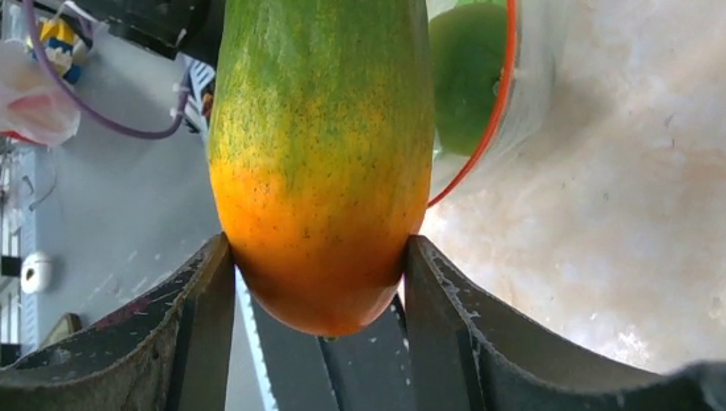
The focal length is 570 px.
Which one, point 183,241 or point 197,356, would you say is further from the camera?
point 183,241

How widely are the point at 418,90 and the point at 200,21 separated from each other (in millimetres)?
365

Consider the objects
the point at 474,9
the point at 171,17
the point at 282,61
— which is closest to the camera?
the point at 282,61

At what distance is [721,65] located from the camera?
269 mm

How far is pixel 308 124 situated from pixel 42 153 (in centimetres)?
79.8

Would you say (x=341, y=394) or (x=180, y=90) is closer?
(x=341, y=394)

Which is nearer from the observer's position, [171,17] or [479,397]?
[479,397]

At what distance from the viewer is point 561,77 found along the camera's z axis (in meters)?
0.318

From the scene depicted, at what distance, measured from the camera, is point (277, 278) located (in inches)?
5.14

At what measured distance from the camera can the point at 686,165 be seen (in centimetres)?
27.1

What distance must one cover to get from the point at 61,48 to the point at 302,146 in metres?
0.763

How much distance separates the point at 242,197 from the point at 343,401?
0.890ft

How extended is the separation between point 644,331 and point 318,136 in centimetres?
21.6

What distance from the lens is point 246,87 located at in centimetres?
12.4

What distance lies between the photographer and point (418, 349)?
124mm

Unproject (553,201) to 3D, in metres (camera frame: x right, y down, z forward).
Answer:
(0.101, -0.003, 0.309)

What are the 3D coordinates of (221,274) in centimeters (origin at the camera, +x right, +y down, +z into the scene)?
(-3.0, 1.4, 12.1)

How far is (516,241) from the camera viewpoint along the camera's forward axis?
318 millimetres

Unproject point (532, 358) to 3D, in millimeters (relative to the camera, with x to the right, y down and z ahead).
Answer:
(21, 19, 75)

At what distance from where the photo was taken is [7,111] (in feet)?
2.142

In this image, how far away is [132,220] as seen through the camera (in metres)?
0.584

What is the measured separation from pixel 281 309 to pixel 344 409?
24.8 cm

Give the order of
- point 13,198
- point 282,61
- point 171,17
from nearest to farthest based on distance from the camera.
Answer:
1. point 282,61
2. point 171,17
3. point 13,198
